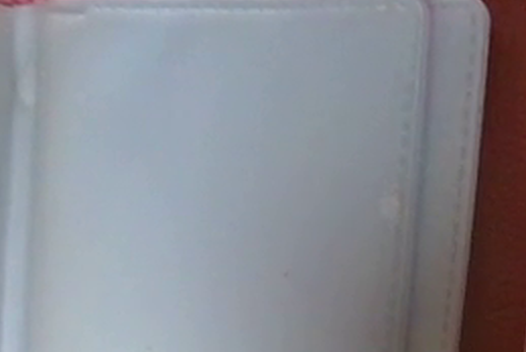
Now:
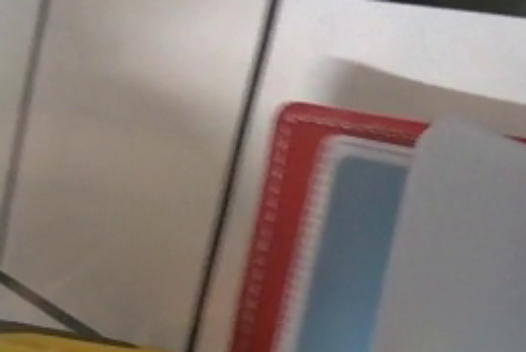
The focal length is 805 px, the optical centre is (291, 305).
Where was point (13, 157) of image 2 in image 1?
out of view
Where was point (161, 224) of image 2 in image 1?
out of view
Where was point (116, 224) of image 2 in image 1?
out of view
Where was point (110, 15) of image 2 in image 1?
out of view
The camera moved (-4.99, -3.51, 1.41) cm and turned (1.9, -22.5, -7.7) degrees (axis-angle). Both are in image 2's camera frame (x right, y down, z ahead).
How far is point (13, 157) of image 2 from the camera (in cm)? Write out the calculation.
Same point in image 1: out of view, so can't triangulate
Depth by eye ≈ 25.7 cm
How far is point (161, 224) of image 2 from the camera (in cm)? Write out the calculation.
Same point in image 1: out of view, so can't triangulate
Depth by eye ≈ 20.6 cm
